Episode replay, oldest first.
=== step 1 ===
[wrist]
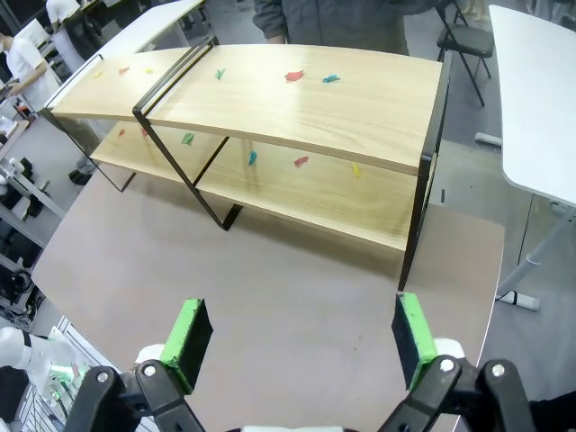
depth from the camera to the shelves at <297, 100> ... 37.1 centimetres.
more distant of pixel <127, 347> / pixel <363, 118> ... Pixel <127, 347>.
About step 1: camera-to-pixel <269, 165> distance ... 57.1 centimetres.
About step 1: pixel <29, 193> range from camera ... 241.0 centimetres.
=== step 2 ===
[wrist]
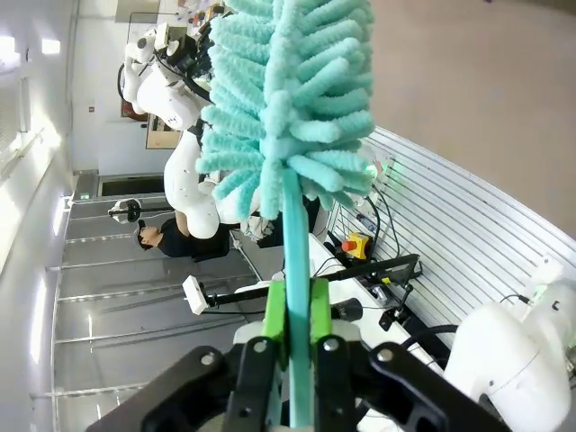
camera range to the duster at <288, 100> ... 11.1 centimetres.
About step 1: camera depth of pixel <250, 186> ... 55.8 centimetres.
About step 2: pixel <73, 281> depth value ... 355.7 centimetres.
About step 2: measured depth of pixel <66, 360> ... 284.9 centimetres.
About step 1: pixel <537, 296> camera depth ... 113.1 centimetres.
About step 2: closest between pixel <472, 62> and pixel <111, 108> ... Pixel <472, 62>.
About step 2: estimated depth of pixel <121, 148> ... 582.5 centimetres.
